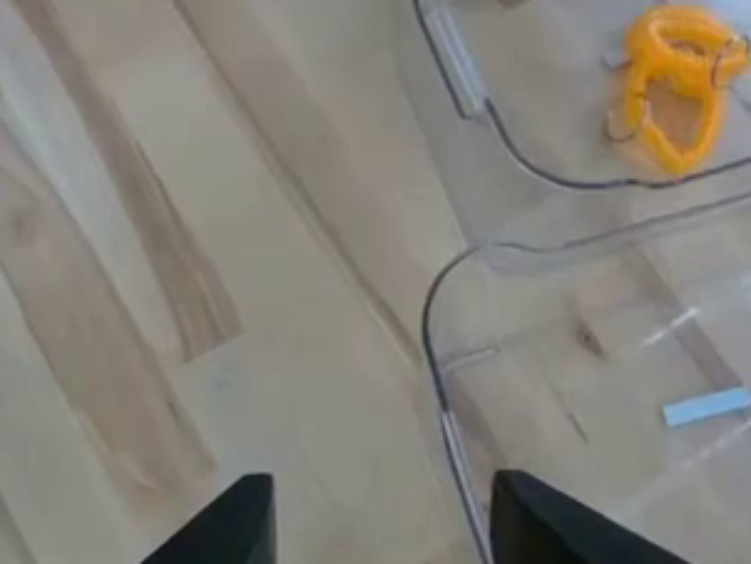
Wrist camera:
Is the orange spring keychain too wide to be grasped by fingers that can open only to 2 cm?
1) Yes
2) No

1

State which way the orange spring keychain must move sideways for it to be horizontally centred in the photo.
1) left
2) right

1

